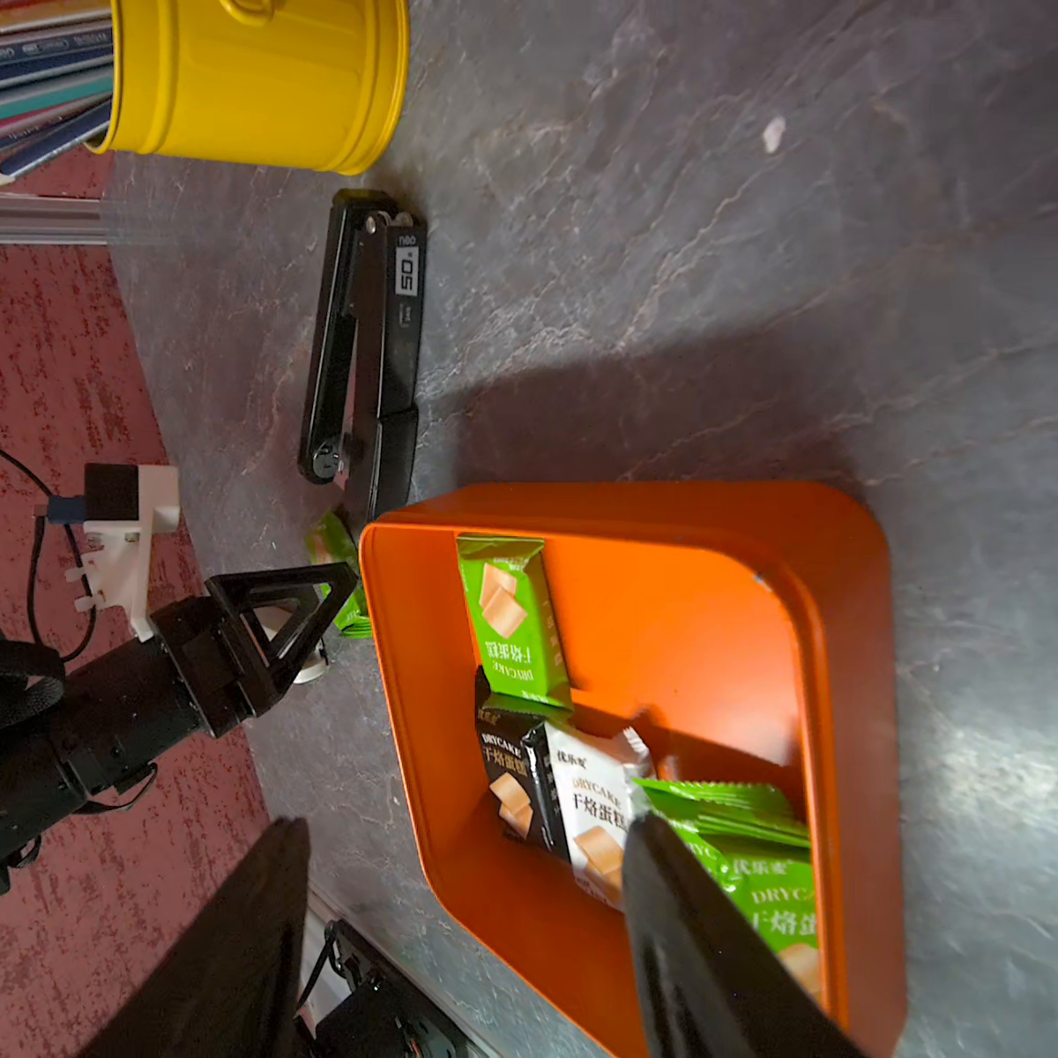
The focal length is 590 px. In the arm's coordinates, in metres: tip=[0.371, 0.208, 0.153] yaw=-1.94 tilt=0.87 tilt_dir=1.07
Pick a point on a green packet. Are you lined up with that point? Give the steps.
Green packet: at (500, 563)
Where the gripper would land, going straight down: (817, 584)
Error right in the picture: about -0.115 m
Error up in the picture: about -0.029 m (measured in the arm's xy plane; from this camera angle, the point appears above the landing spot)
Picture right, in the arm's axes = (cos(yaw), sin(yaw)) = (cos(-1.94), sin(-1.94)) = (-0.361, -0.933)
Picture up, in the arm's axes = (-sin(yaw), cos(yaw)) = (0.933, -0.361)
Move = error right * picture right + error up * picture up = -0.115 * (-0.361, -0.933) + (-0.029) * (0.933, -0.361) = (0.014, 0.118) m
Target = tip + move = (0.371, 0.208) + (0.014, 0.118) = (0.385, 0.326) m
Distance to move = sqrt(0.014^2 + 0.118^2) = 0.119 m
Lined up (within 0.02 m)? 0.119 >= 0.02, so no
